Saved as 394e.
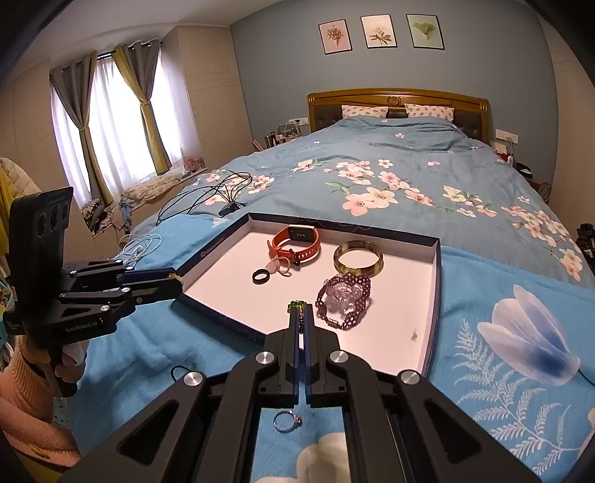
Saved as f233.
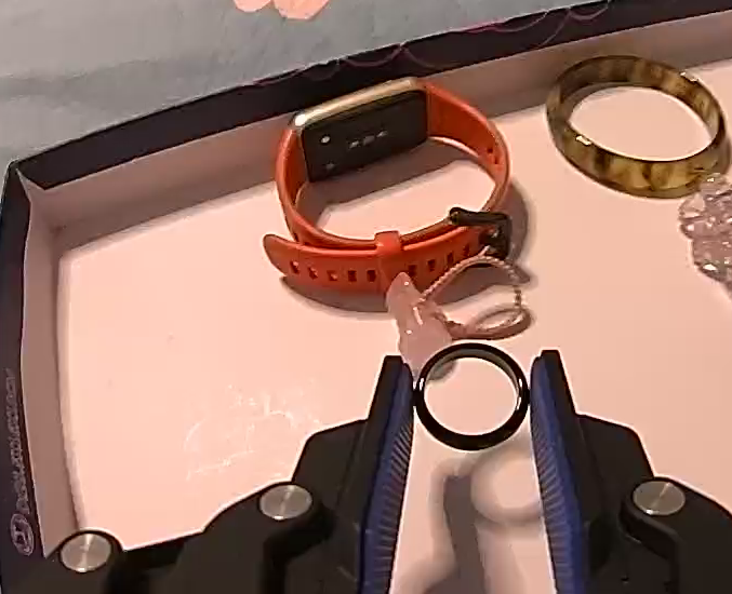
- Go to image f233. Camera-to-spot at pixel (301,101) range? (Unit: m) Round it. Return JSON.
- {"result_m": 0.2}
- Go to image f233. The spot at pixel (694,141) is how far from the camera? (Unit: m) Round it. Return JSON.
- {"result_m": 0.2}
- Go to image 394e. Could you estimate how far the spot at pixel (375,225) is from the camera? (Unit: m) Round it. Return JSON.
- {"result_m": 0.5}
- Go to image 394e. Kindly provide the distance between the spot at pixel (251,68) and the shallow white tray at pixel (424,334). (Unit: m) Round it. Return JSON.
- {"result_m": 3.2}
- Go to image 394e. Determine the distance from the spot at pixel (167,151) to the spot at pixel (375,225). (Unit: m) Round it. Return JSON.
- {"result_m": 2.7}
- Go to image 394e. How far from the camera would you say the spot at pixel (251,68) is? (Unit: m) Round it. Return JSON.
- {"result_m": 2.1}
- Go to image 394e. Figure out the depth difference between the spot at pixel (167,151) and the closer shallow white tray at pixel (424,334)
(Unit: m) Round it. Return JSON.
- {"result_m": 2.0}
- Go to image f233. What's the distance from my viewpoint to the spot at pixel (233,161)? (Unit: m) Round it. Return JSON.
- {"result_m": 0.2}
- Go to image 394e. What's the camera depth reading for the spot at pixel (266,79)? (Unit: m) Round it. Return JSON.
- {"result_m": 2.1}
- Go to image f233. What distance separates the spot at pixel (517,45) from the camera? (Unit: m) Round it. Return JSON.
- {"result_m": 0.2}
